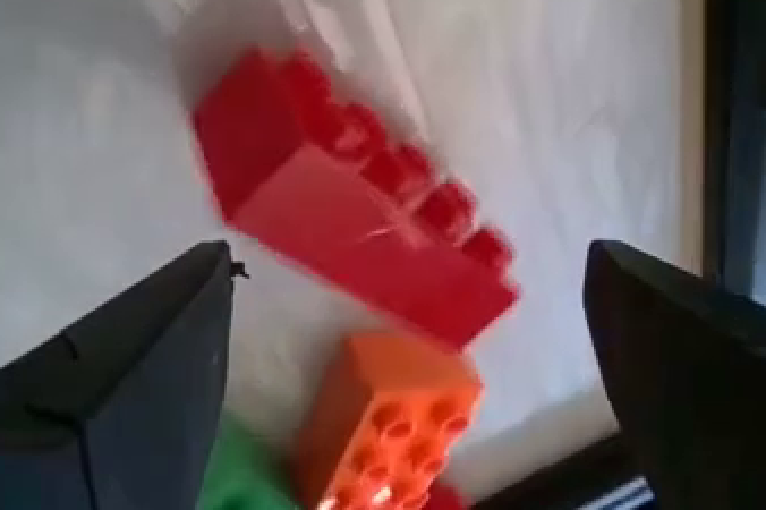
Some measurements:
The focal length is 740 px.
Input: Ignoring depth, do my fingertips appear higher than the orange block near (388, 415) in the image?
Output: yes
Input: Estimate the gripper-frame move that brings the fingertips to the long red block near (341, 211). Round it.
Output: left: 1 cm, up: 1 cm, forward: 1 cm
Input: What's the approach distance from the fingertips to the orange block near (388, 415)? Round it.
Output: 5 cm
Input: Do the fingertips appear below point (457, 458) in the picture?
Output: no
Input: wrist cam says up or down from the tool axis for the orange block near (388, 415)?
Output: down
